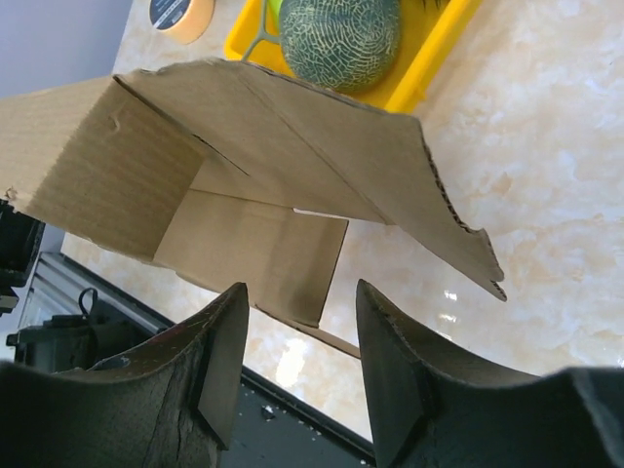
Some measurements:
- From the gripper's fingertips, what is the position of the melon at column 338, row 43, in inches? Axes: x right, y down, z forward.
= [1.1, -7.4, 7.2]
